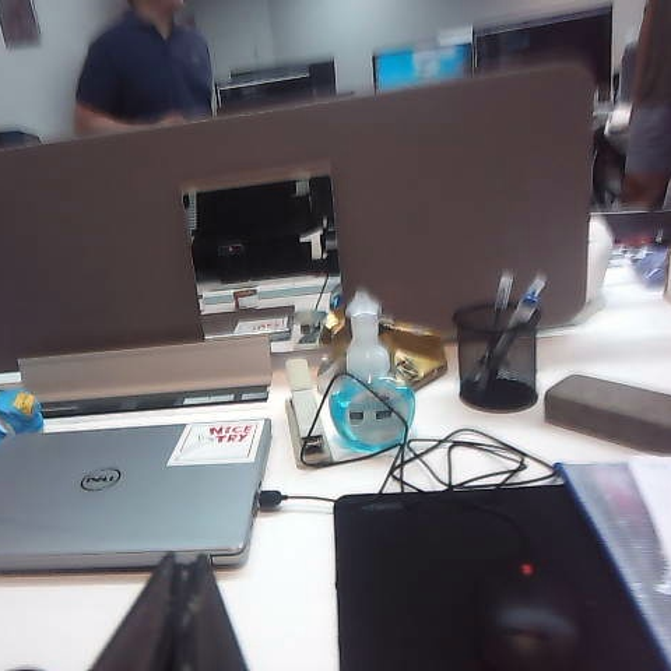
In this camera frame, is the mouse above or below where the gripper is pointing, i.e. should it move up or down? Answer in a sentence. Shift down.
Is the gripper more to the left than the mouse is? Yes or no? Yes.
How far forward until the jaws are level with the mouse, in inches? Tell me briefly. Around 6.9 inches to go.
